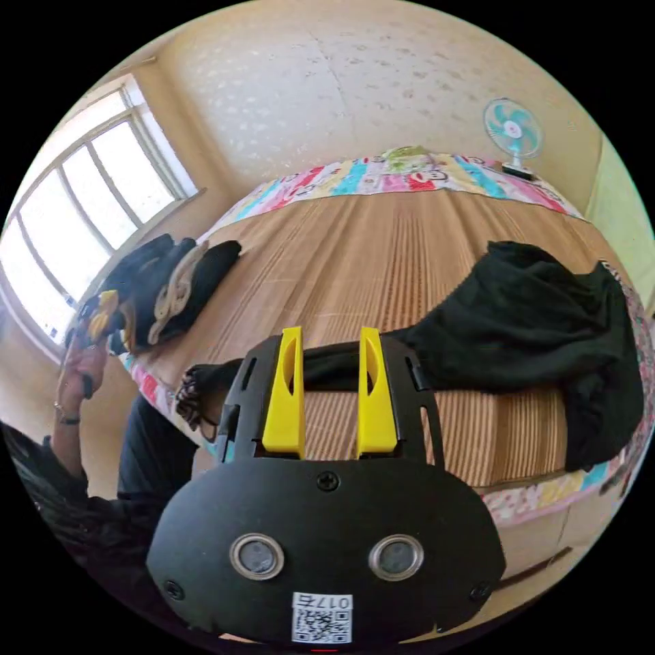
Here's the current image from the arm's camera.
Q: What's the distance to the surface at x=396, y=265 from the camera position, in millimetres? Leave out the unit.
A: 339
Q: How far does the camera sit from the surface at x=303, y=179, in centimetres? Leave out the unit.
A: 96.0
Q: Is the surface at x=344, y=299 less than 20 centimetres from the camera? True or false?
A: false
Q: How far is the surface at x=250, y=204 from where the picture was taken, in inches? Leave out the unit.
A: 39.2
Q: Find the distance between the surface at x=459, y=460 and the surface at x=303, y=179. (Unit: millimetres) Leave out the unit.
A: 1397
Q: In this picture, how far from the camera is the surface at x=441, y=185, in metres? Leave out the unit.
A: 0.500
